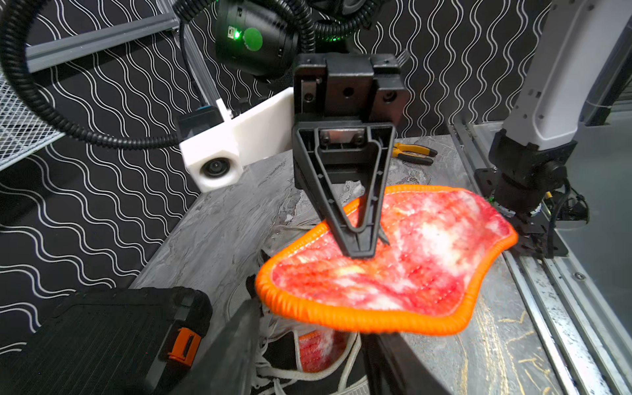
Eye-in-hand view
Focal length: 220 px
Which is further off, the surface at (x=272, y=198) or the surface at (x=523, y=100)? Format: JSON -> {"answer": "surface at (x=272, y=198)"}
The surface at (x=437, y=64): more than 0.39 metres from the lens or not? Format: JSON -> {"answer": true}
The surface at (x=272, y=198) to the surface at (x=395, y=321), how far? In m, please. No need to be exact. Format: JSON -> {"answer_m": 0.52}
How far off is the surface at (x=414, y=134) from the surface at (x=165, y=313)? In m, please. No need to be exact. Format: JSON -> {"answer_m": 0.72}
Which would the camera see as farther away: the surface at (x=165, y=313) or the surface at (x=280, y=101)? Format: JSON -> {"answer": "surface at (x=165, y=313)"}
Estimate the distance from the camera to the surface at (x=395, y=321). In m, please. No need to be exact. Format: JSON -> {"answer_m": 0.08}
